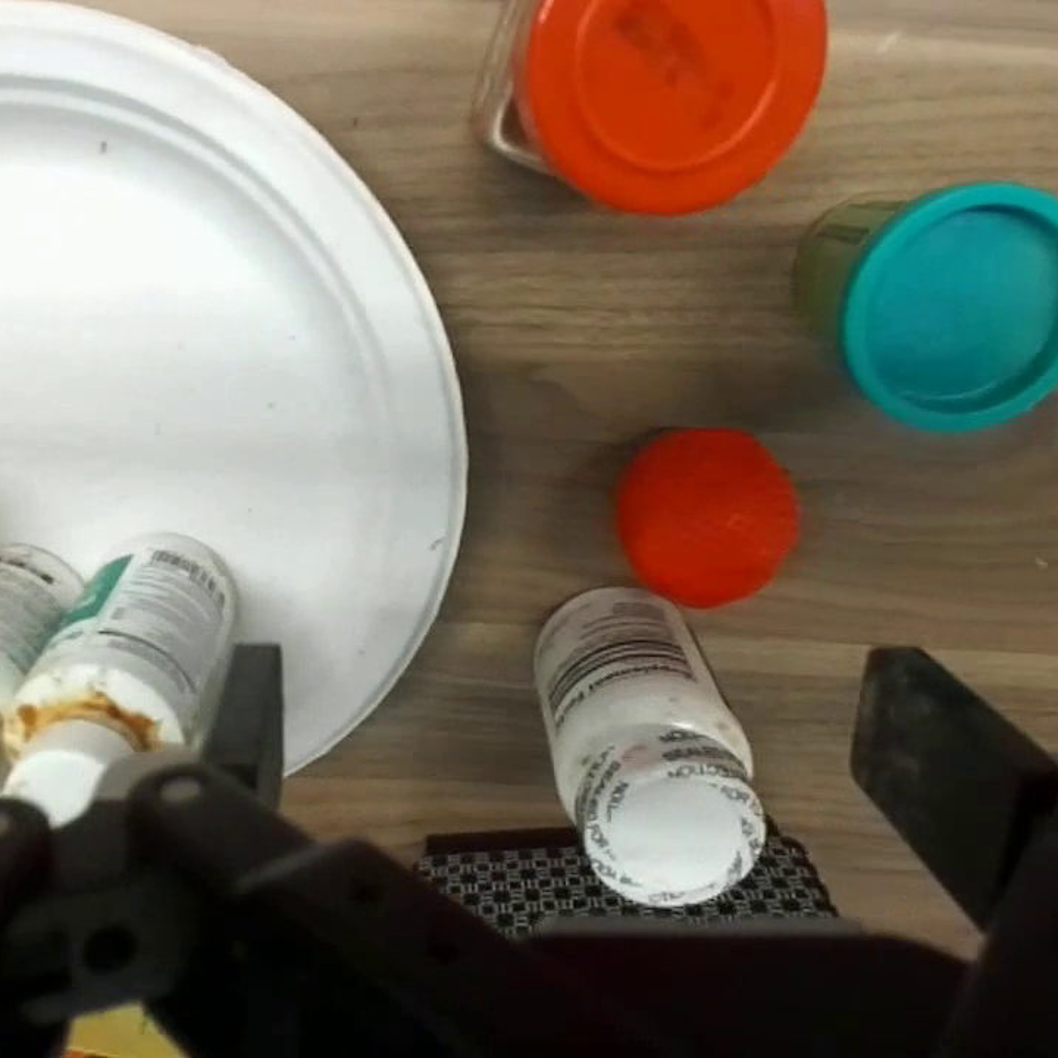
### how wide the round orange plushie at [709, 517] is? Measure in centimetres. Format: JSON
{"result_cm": 4.4}

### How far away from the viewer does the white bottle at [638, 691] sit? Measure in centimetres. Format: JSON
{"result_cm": 24.9}

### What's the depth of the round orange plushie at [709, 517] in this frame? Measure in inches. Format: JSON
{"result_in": 10.0}

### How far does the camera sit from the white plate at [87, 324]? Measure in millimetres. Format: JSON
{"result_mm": 281}

